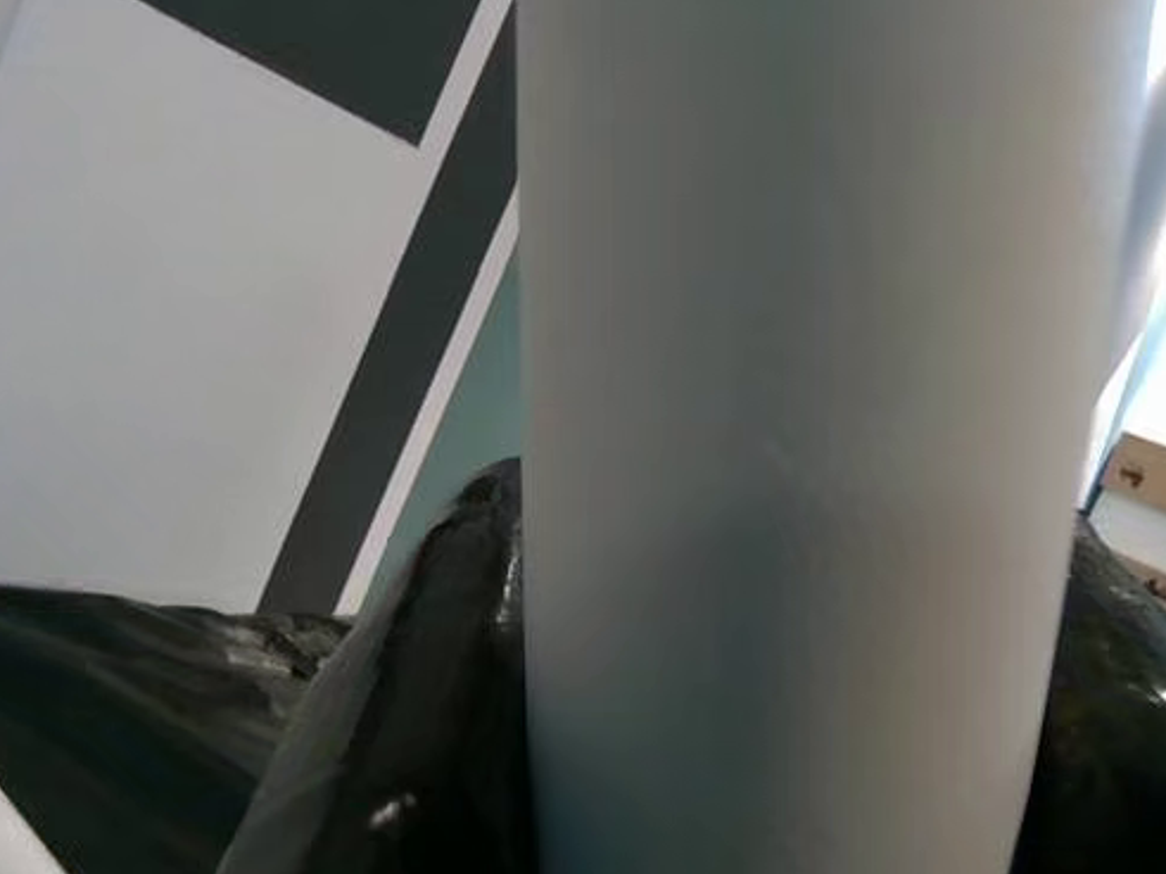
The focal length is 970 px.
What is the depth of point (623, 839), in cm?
5.9
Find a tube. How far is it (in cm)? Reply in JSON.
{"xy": [808, 409], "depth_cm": 5.3}
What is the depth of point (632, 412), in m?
0.06
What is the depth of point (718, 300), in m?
0.05
